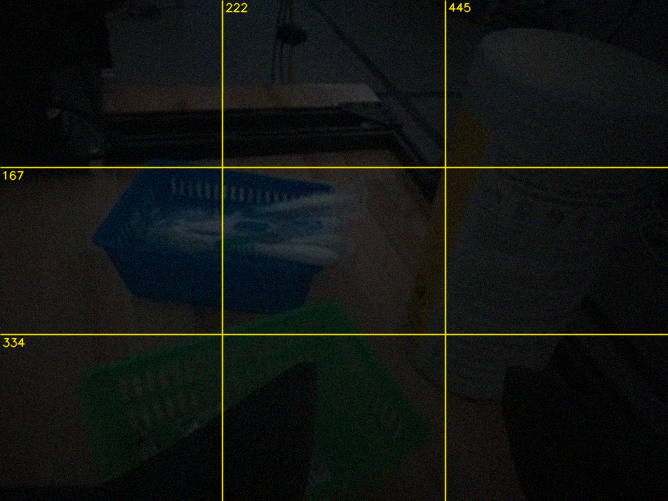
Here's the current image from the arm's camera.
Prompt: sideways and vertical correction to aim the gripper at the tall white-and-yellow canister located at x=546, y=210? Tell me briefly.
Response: It needs 76 millimeters right and 3 millimeters up.

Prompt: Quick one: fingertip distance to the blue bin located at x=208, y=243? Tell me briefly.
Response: That's about 294 millimeters.

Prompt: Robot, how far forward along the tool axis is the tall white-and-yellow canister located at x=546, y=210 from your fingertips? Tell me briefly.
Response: Close to 160 millimeters.

